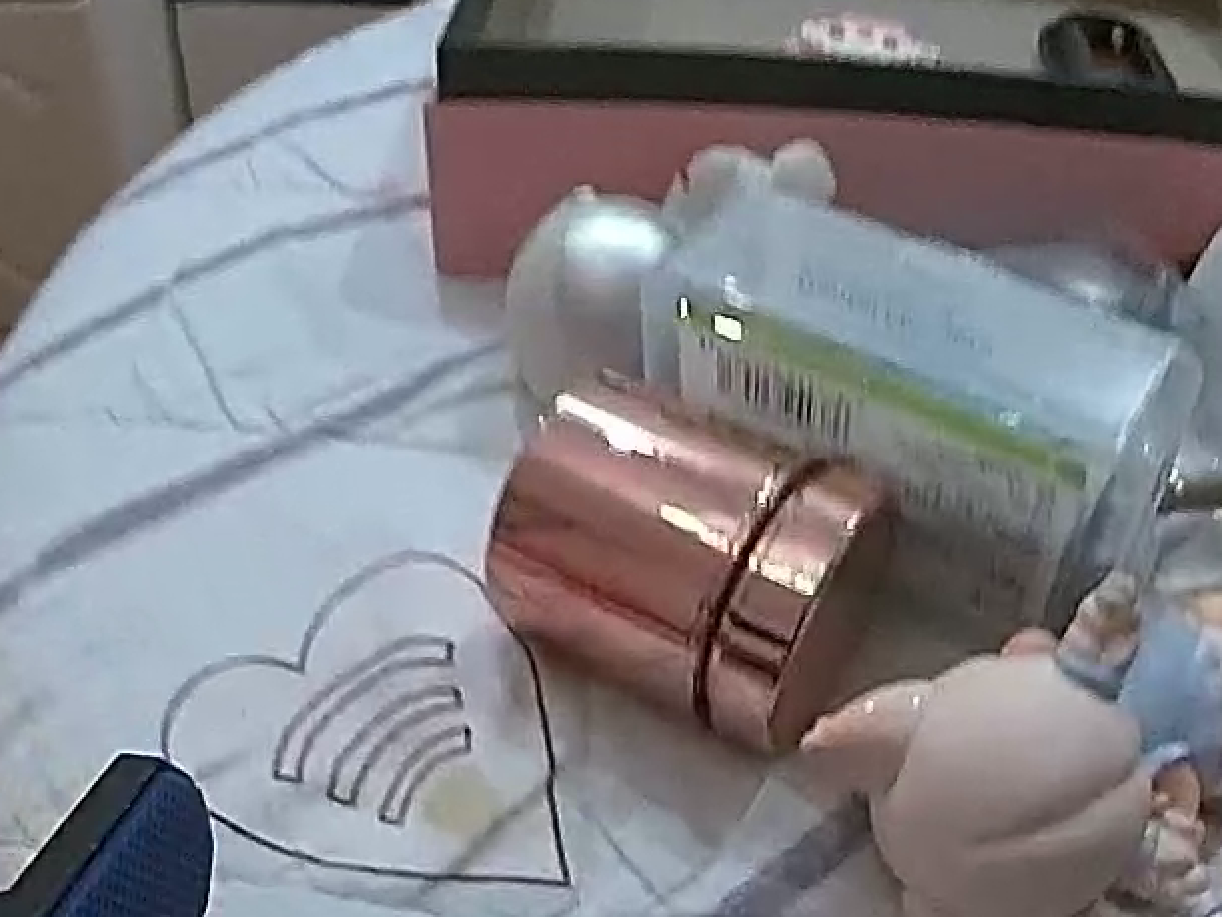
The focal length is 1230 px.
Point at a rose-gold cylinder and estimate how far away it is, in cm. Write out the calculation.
Position in the image: (697, 560)
Endpoints: (622, 685), (743, 433)
Size in the image = sqrt((743 - 622)^2 + (685 - 433)^2) = 280 px
Real size ≈ 4.2 cm
Depth = focal length * real size / size in the image = 1230 * 4.2 / 280 = 18.4 cm
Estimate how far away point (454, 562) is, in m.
0.214
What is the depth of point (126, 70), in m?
1.165
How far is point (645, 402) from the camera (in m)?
0.194
